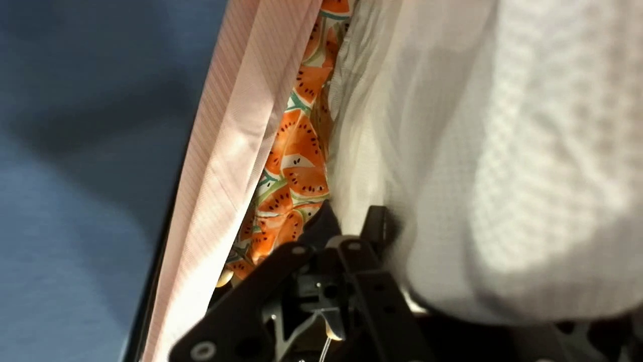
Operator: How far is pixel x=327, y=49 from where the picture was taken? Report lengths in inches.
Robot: 19.1 in
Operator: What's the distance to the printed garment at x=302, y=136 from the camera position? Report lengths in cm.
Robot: 52.8 cm
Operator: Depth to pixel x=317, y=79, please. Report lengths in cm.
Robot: 48.9 cm
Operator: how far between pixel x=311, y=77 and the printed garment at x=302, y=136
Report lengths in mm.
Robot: 85 mm
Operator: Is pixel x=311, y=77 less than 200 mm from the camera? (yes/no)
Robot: no
